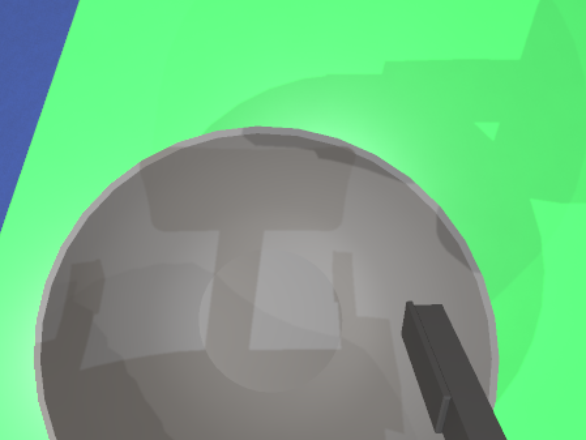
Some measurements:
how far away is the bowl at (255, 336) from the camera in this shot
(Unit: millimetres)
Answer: Around 277 mm.
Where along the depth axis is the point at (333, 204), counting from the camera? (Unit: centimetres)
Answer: Around 25.2 cm.
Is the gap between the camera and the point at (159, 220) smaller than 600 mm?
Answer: Yes.
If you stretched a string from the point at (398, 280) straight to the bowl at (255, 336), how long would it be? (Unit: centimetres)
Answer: Around 8.4 cm.
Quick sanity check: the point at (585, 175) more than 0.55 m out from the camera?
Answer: No.
